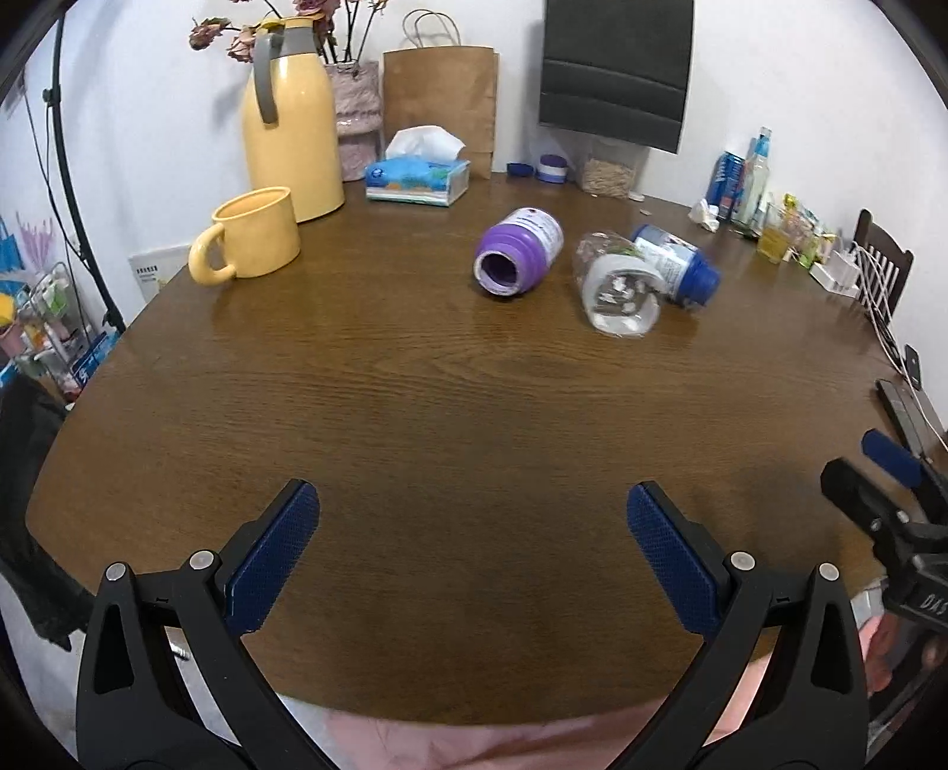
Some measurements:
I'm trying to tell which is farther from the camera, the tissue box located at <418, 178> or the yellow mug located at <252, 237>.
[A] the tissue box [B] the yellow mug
A
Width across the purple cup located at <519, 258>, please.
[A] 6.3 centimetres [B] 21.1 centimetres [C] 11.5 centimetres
A
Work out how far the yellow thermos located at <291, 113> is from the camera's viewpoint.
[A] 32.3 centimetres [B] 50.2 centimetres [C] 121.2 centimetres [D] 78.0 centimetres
A
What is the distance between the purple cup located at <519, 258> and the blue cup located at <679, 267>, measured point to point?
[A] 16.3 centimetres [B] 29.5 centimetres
A
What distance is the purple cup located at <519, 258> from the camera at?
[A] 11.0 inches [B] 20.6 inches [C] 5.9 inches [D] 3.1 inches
A
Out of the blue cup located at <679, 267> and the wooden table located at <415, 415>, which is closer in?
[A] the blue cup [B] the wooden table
B
